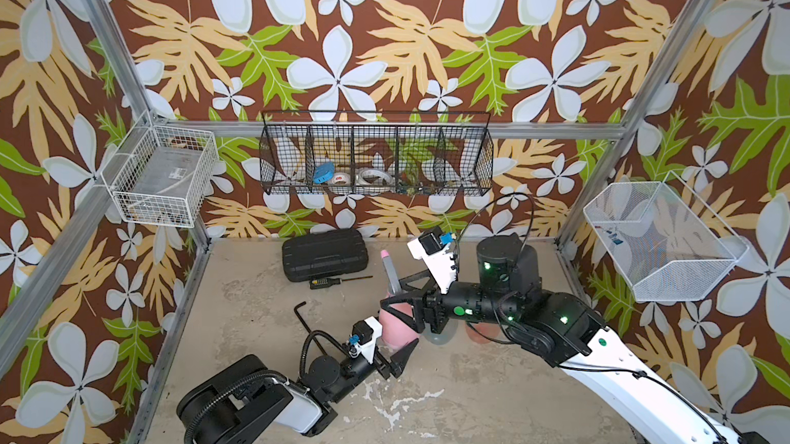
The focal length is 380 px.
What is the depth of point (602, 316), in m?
1.08
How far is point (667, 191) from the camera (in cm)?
83.0
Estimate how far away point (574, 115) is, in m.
0.94
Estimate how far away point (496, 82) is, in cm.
87.9
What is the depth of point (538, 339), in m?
0.45
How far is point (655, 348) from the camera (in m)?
0.87
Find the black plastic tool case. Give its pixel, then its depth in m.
(335, 251), 1.129 m
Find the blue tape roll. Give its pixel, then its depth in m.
(324, 173), 0.966 m
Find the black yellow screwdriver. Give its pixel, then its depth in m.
(317, 283), 1.095 m
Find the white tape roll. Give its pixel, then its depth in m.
(372, 178), 1.005 m
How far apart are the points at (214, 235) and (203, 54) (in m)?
0.58
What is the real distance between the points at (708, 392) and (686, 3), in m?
0.78
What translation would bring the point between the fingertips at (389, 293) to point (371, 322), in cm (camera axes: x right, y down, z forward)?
-2.9, 5.6, 6.7
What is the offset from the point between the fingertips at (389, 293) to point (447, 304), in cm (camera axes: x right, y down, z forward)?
7.9, 1.3, -7.7
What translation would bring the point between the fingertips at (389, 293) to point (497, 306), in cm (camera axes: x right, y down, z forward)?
13.8, 1.3, -11.3
